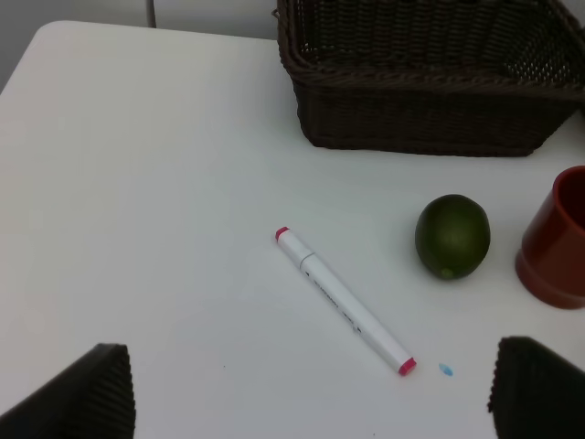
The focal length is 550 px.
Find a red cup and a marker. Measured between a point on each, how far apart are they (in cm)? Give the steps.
Red cup: pixel (551, 255), depth ~ 42.5 cm
Marker: pixel (366, 325), depth ~ 43.0 cm
Offset in the image plane ~ 14.9 cm
Depth offset = 43.0 - 42.5 = 0.5 cm
Total distance = sqrt(offset in the image plane**2 + depth offset**2) = sqrt(14.9**2 + 0.5**2) = 14.9 cm
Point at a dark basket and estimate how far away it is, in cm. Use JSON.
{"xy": [421, 77], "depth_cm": 46.5}
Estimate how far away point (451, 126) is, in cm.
52.5
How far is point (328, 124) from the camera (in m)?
0.53
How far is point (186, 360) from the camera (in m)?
0.41
